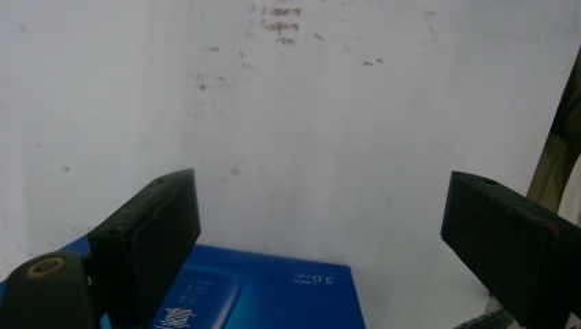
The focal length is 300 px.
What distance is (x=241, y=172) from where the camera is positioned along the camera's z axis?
10.38 inches

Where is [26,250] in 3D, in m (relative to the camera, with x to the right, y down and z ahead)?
(-0.260, 0.084, 0.290)

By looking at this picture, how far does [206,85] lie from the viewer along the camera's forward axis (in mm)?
249

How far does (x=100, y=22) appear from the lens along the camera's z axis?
0.242m

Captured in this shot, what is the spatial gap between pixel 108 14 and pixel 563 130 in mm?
535

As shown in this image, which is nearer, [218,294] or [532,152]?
[218,294]

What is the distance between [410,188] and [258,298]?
0.156m

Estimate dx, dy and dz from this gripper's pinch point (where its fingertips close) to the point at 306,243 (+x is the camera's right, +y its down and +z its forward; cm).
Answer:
(0.5, 6.5, 16.1)

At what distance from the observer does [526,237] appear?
0.210ft

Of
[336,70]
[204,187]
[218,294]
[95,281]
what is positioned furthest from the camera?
[204,187]

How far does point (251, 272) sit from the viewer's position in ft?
0.822

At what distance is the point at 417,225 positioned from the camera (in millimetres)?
268

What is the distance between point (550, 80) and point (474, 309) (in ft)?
0.708

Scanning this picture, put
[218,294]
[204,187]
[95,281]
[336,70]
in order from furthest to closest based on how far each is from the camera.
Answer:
1. [204,187]
2. [336,70]
3. [218,294]
4. [95,281]

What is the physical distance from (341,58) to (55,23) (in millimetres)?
237

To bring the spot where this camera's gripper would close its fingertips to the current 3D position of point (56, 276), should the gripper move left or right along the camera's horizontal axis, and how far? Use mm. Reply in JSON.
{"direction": "left", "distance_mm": 53}

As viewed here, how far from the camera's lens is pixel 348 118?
0.821ft

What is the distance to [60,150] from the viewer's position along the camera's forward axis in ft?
0.875

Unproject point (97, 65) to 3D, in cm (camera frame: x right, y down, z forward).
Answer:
(-16.3, -8.5, 24.9)

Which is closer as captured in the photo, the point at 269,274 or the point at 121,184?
the point at 269,274

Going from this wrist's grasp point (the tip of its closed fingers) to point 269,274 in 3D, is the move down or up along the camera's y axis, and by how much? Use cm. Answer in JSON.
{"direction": "down", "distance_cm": 8.5}

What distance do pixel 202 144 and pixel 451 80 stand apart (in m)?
0.216

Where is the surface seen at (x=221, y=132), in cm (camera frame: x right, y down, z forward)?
(-6.0, -2.8, 25.7)

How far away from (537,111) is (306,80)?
19.4cm

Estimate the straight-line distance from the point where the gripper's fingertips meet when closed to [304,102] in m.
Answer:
0.148

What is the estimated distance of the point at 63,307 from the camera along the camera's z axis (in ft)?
0.161

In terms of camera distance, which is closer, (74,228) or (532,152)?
(532,152)
